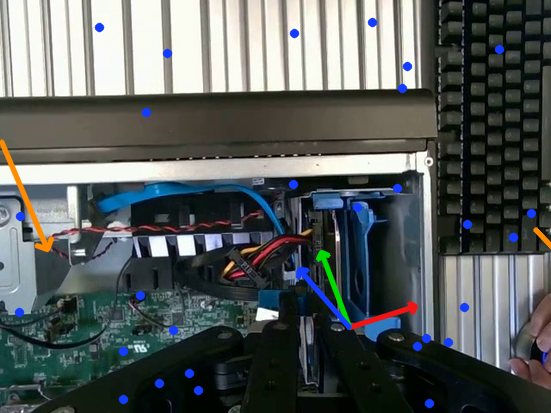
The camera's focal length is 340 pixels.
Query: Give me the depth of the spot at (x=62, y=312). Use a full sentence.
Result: The spot at (x=62, y=312) has a depth from the camera of 0.321 m.
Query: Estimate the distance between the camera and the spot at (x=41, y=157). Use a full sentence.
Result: The distance between the camera and the spot at (x=41, y=157) comes out to 0.177 m.
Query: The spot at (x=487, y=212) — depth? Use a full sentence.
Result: Relative to the camera, the spot at (x=487, y=212) sits at a depth of 0.331 m.
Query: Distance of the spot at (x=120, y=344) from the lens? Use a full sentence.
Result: Relative to the camera, the spot at (x=120, y=344) sits at a depth of 0.332 m.
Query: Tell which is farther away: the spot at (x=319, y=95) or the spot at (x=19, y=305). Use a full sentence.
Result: Of the two, the spot at (x=319, y=95) and the spot at (x=19, y=305), the farther is the spot at (x=19, y=305).
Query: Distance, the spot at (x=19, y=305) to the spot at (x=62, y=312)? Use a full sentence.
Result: Between the spot at (x=19, y=305) and the spot at (x=62, y=312), the distance is 0.082 m.
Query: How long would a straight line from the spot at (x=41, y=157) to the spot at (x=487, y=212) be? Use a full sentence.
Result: Measured in 3D, the distance from the spot at (x=41, y=157) to the spot at (x=487, y=212) is 0.368 m.
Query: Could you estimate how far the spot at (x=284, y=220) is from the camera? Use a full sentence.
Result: Measured from the camera, the spot at (x=284, y=220) is 0.256 m away.
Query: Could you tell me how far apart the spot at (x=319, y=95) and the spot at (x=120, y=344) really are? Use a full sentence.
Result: Measured point to point, the spot at (x=319, y=95) and the spot at (x=120, y=344) are 0.303 m apart.
